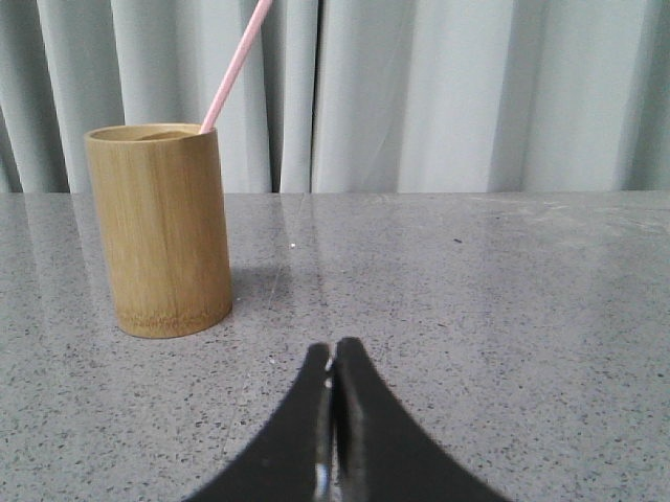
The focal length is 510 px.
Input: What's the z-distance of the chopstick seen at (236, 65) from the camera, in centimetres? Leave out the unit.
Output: 32.7
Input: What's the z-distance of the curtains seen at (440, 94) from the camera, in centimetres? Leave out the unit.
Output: 67.1
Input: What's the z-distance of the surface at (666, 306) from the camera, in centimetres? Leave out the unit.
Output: 37.4
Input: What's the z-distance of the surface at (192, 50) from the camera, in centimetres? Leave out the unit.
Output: 66.3
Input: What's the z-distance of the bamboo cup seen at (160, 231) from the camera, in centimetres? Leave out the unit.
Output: 31.3
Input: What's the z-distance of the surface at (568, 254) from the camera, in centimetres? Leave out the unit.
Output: 47.1
